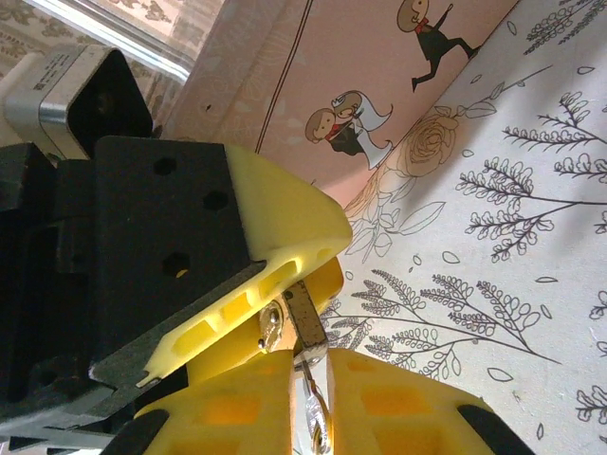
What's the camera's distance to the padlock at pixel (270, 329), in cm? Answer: About 10.6 centimeters.
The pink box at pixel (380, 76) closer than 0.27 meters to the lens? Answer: Yes.
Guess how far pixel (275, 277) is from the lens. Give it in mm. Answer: About 92 millimeters.
